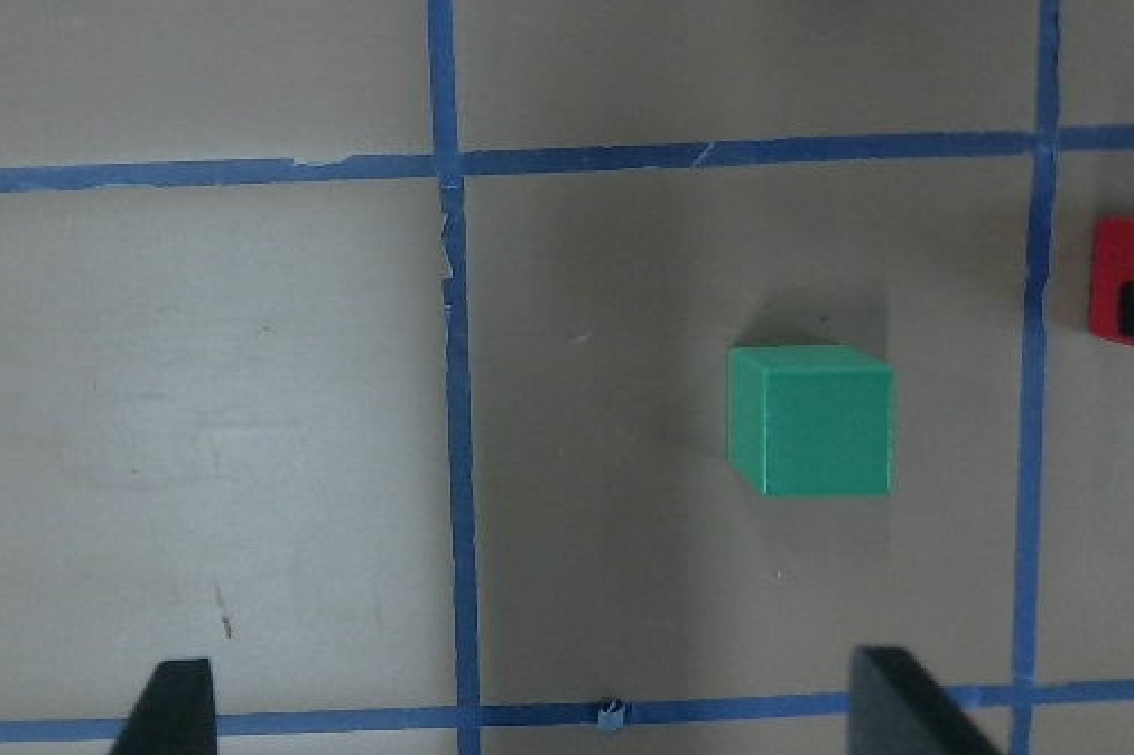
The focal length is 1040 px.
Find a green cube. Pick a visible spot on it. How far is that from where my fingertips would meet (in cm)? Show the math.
Where the fingertips would meet: at (523, 675), depth: about 16.0 cm
Green cube: at (812, 406), depth: about 38.5 cm
Forward = object depth - fingertip depth = 38.5 - 16.0 = 22.5 cm
Right of the fingertips: about 12.4 cm
Down from the fingertips: about -1.8 cm
Total distance = sqrt(forward^2 + right^2 + down^2) = sqrt(22.5^2 + 12.4^2 + (-1.8)^2) = 25.8 cm
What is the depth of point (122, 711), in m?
0.454
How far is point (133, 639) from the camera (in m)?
0.450
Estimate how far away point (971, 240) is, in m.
0.426
